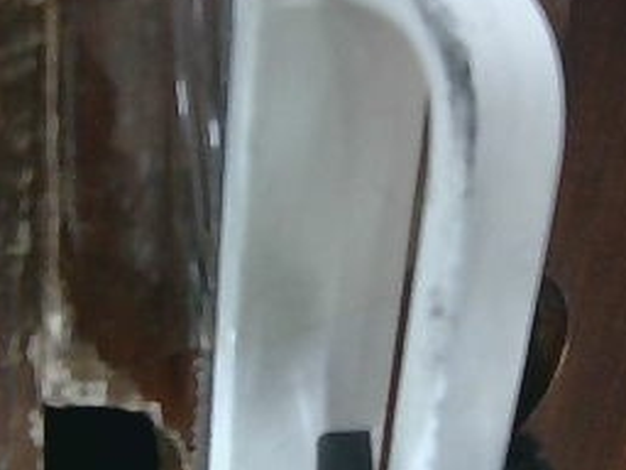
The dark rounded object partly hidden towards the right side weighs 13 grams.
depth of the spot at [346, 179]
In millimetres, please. 142
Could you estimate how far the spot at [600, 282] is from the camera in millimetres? 203
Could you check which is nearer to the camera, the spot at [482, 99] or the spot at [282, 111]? spot at [482, 99]
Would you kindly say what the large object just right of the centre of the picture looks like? It looks like a white handle with a rounded upper corner.
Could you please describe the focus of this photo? Soft and rather blurry.
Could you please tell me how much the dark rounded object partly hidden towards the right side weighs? It weighs 13 grams.
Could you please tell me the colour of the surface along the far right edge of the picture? It is a dark reddish brown.
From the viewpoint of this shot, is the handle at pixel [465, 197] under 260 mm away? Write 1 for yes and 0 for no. 1
